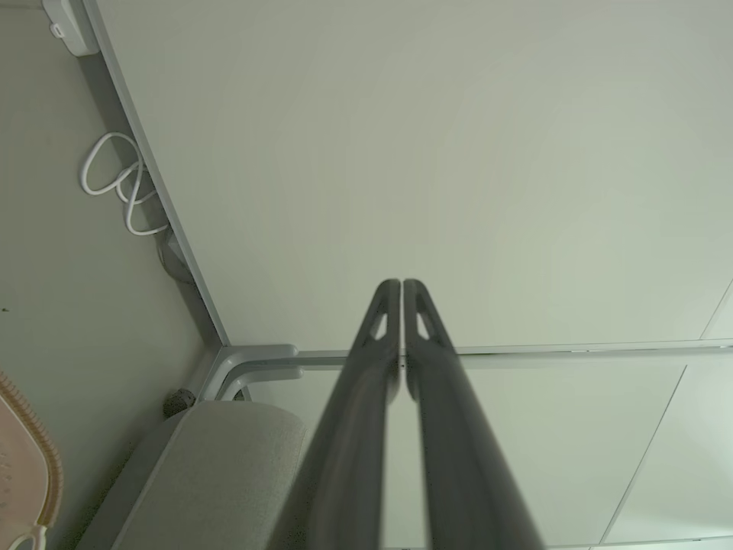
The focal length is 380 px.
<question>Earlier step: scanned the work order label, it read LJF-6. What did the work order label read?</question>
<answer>The work order label read LJF-6.</answer>
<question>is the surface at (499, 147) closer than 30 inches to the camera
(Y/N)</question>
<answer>Y</answer>
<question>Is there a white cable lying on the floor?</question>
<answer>Yes, on the left side.</answer>
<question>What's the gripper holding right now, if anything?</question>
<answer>The gripper isn't holding anything.</answer>
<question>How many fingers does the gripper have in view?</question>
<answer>There are two gripper fingers in view.</answer>
